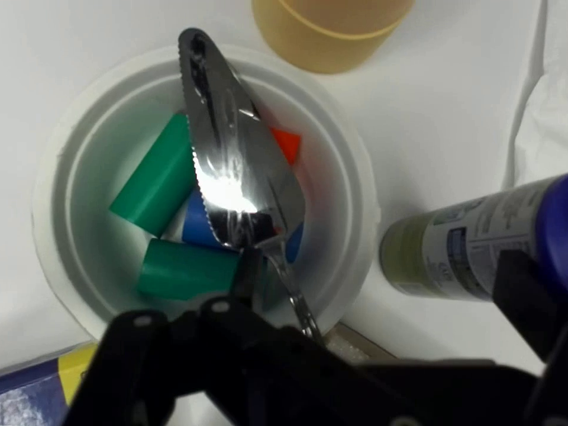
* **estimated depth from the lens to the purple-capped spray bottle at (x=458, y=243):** 19 centimetres
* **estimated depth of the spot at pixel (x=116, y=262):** 21 centimetres
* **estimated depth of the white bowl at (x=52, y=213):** 19 centimetres
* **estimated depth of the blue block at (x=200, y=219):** 21 centimetres
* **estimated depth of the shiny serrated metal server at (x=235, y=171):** 21 centimetres
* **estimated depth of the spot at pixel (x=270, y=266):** 21 centimetres
